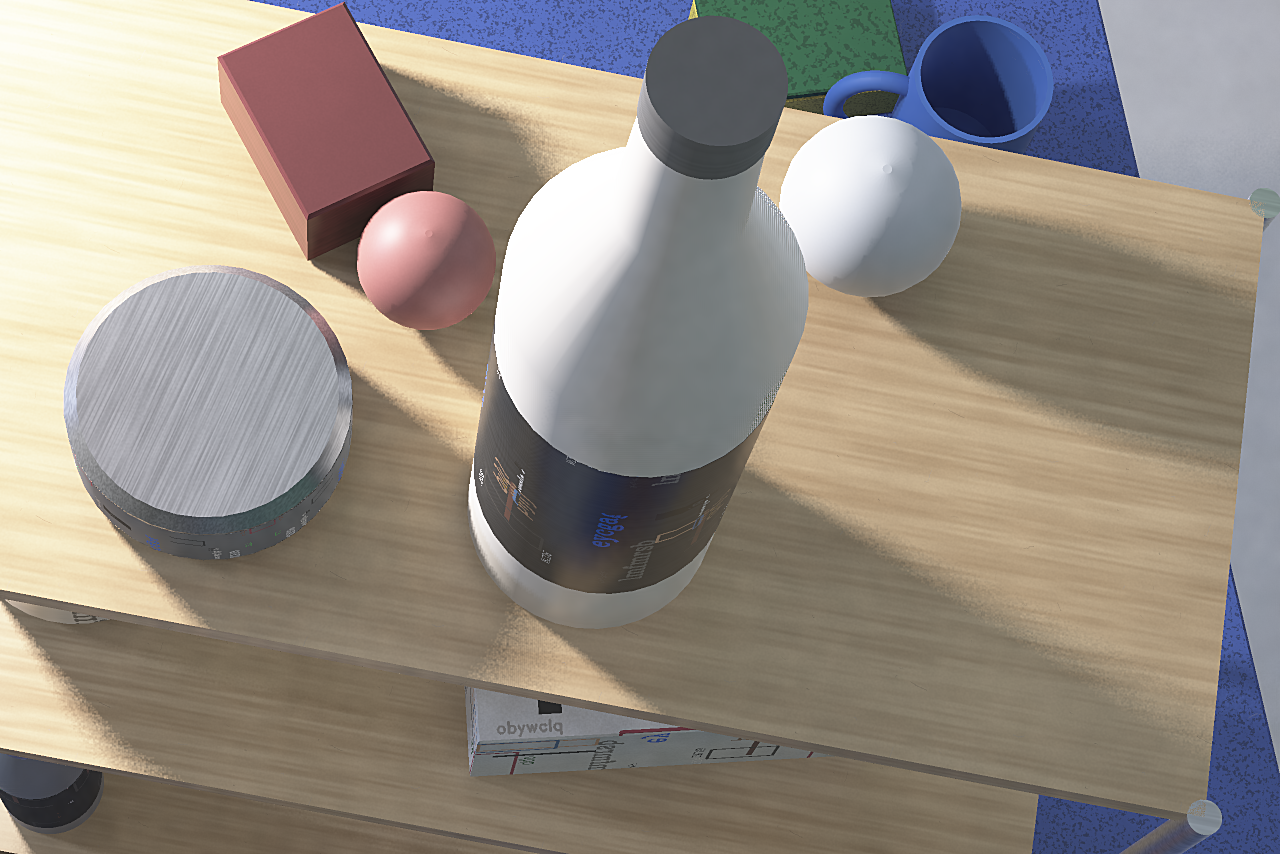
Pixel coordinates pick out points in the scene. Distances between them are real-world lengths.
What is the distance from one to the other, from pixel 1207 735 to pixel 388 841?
0.542 meters

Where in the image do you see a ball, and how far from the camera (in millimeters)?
(426,260), 844 millimeters

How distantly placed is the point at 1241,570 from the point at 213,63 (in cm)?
154.6

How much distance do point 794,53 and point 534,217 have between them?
774mm

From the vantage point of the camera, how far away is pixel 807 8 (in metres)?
1.447

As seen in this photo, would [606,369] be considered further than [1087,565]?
No

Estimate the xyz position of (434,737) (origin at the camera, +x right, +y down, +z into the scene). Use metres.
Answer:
(-0.079, 0.120, 1.083)

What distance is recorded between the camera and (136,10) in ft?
2.972

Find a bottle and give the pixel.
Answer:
[639, 342]

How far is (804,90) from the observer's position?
1.431 meters

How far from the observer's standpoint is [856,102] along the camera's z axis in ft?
4.769

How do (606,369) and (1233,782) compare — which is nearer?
(606,369)

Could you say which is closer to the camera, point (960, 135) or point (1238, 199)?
point (1238, 199)

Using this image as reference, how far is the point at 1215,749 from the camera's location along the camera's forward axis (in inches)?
54.34

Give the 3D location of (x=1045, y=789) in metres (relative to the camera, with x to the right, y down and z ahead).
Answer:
(0.124, 0.111, 0.856)

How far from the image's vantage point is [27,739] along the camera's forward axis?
1067mm

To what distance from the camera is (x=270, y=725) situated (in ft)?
3.538

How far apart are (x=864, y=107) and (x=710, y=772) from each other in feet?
1.594

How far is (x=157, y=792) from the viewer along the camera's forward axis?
51.42 inches
